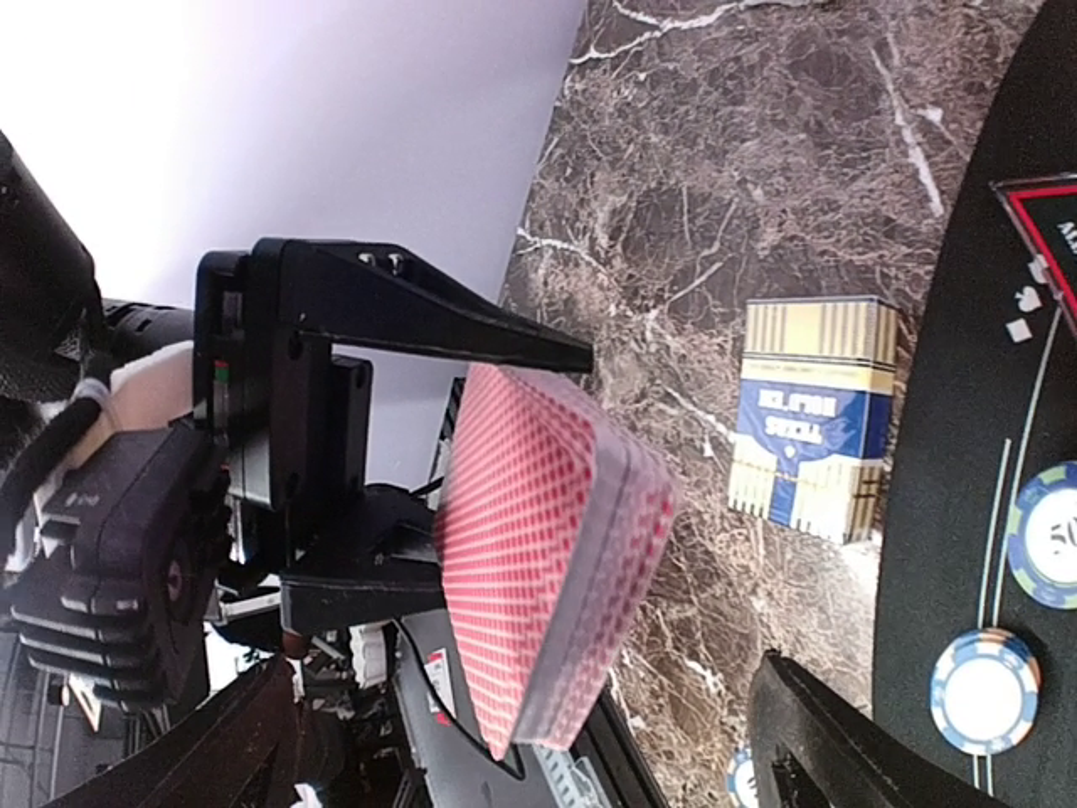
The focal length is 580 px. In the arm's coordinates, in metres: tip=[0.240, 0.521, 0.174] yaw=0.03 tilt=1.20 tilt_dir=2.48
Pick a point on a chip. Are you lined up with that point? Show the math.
Chip: pixel (985, 680)
Where the gripper would land if lowered vertically: (524, 697)
Gap right in the image ≈ 0.029 m
Gap up in the image ≈ -0.030 m (as if seen from straight overhead; perspective puts the point's pixel above the landing spot)
Image right, in the arm's axes = (cos(yaw), sin(yaw)) = (cos(0.03), sin(0.03)) = (1.000, 0.030)
Image up, in the arm's axes = (-sin(yaw), cos(yaw)) = (-0.030, 1.000)
Move = gap right × image right + gap up × image up = 0.029 × (1.000, 0.030) + (-0.030) × (-0.030, 1.000) = (0.030, -0.029) m
Target = tip + move = (0.240, 0.521) + (0.030, -0.029) = (0.270, 0.492) m
Distance to move = √(0.030² + (-0.029)²) = 0.042 m
Lined up (within 0.02 m)? 0.042 ≥ 0.02, so no
